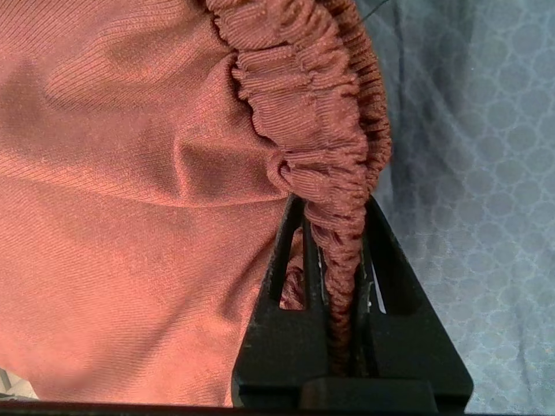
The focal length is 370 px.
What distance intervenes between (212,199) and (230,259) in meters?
0.03

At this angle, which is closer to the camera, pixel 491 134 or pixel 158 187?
pixel 491 134

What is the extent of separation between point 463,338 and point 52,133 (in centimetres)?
16.4

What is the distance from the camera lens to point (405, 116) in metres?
0.10

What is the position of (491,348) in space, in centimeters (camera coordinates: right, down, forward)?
(7.0, 4.6, 11.8)

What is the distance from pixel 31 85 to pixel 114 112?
36mm

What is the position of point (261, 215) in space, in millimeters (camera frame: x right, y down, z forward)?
(-5, 3, 128)

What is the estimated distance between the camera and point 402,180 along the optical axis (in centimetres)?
11.1

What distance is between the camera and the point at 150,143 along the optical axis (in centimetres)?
13.0

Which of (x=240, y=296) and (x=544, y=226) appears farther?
(x=240, y=296)

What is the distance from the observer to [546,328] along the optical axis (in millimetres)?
110

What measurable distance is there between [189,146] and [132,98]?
0.088 feet

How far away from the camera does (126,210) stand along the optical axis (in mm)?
145

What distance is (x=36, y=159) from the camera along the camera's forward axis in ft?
0.48

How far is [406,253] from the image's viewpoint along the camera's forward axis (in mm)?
117

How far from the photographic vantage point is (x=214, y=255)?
5.46 inches

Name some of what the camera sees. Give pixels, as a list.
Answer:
- gathered waistband [325, 133]

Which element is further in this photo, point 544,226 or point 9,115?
point 9,115
